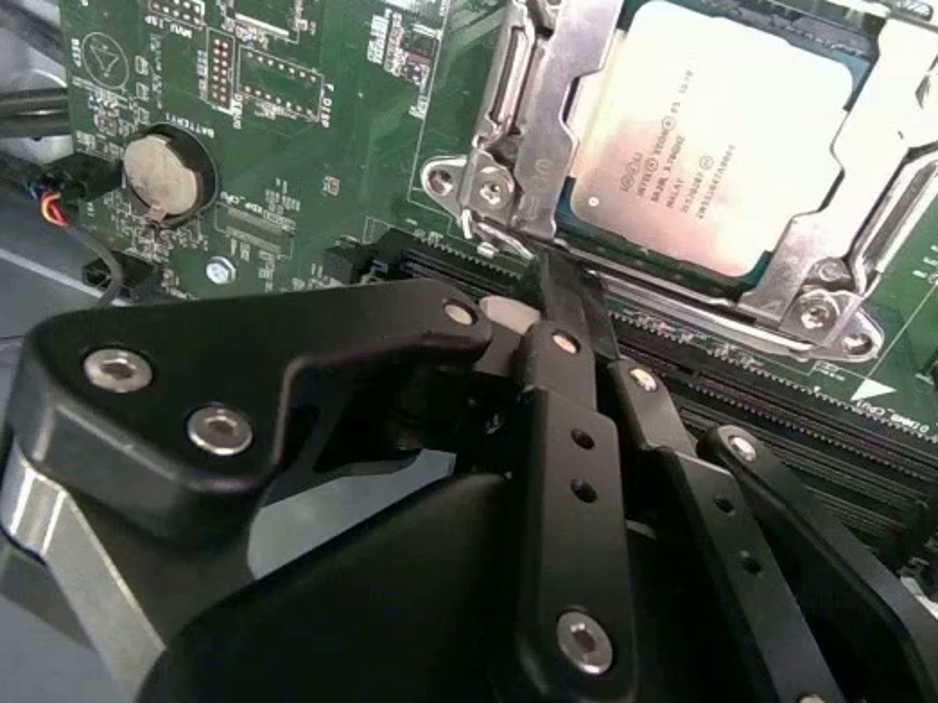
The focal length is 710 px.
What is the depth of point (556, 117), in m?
0.135
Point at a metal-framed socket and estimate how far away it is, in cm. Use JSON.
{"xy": [522, 76], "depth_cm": 13.4}
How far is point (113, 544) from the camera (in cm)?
6.5
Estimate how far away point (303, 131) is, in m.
0.159
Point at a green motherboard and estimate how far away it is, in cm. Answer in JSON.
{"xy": [300, 31], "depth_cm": 14.8}
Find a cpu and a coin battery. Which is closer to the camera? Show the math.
Cpu: pixel (711, 131), depth ≈ 12.8 cm
Coin battery: pixel (169, 174), depth ≈ 16.8 cm
Depths: 12.8 < 16.8
Answer: cpu
